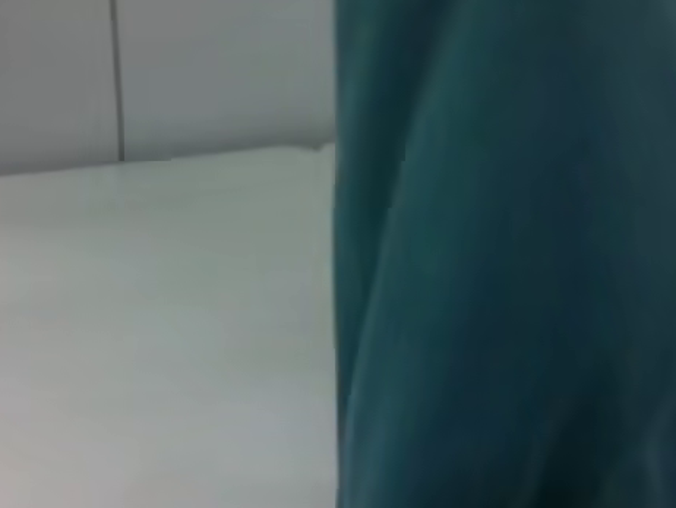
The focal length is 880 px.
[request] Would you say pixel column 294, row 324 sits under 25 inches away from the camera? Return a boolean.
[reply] true
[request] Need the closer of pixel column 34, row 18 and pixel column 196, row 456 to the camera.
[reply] pixel column 196, row 456
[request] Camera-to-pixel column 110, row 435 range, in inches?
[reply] 14.6
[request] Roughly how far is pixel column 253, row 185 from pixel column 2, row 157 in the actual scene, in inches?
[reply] 7.1
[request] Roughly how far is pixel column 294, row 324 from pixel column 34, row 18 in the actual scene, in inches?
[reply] 11.6
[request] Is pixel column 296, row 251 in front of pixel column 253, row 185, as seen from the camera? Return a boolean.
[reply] true
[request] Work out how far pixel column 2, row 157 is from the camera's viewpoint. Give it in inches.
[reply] 24.7
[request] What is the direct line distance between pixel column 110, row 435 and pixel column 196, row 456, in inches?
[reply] 1.6
